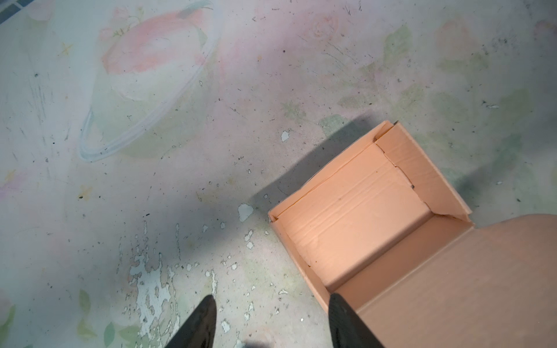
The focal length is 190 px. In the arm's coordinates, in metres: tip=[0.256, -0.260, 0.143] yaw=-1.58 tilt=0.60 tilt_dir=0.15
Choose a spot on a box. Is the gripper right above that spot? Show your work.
Box: at (380, 237)
Where the gripper would land: (281, 252)
Offset right in the picture ≈ 0.111 m
Offset up in the picture ≈ 0.018 m
Picture right, in the arm's axes = (cos(yaw), sin(yaw)) = (cos(-1.58), sin(-1.58)) = (-0.009, -1.000)
Picture up, in the arm's axes = (-sin(yaw), cos(yaw)) = (1.000, -0.009)
Move = offset right × picture right + offset up × picture up = 0.111 × (-0.009, -1.000) + 0.018 × (1.000, -0.009) = (0.017, -0.111) m
Goal = tip + move = (0.256, -0.260) + (0.017, -0.111) = (0.273, -0.371) m
Length of the move = √(0.017² + (-0.111)²) = 0.112 m
Lined up (within 0.02 m)? 0.112 ≥ 0.02, so no
